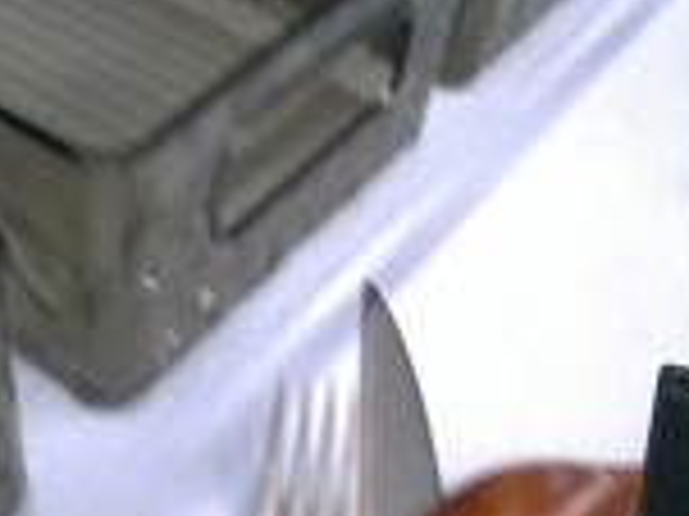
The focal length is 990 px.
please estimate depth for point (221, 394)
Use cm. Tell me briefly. Roughly 23.9 cm.
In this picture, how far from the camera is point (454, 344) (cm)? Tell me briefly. Maybe 26.4 cm.
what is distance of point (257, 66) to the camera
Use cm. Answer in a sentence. That's 20.5 cm.
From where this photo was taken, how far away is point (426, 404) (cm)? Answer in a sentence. It's about 24.8 cm away.
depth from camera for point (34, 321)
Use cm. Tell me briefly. Estimated at 22.1 cm.
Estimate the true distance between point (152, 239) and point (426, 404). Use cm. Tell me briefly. roughly 8.6 cm
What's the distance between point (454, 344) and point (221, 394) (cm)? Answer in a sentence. My estimate is 6.4 cm.
